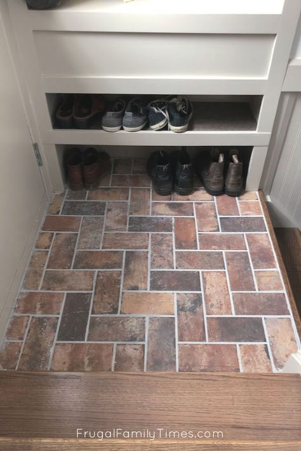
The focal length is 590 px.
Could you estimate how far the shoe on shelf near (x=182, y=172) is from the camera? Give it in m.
It's roughly 2.757 m from the lens.
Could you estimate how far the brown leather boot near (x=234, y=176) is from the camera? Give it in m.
It's roughly 2.733 m from the lens.
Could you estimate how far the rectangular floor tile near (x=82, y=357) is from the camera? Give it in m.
It's roughly 2.235 m from the lens.
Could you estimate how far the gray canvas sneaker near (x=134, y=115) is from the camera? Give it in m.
It's roughly 2.623 m from the lens.
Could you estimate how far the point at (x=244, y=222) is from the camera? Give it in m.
It's roughly 2.682 m from the lens.
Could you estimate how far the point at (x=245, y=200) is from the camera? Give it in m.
It's roughly 2.788 m from the lens.
